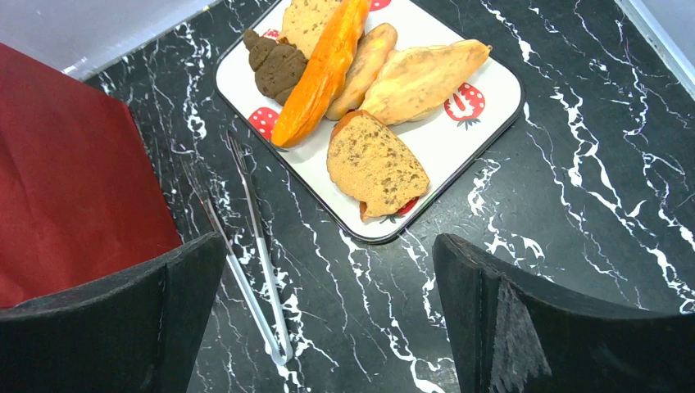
Distance from the fingertips to the white rectangular tray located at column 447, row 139: 12.0 inches.
The long orange bread lies ahead of the gripper tips, along the gripper axis, by 10.2 inches.
The red paper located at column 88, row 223 sits 13.5 inches from the camera.
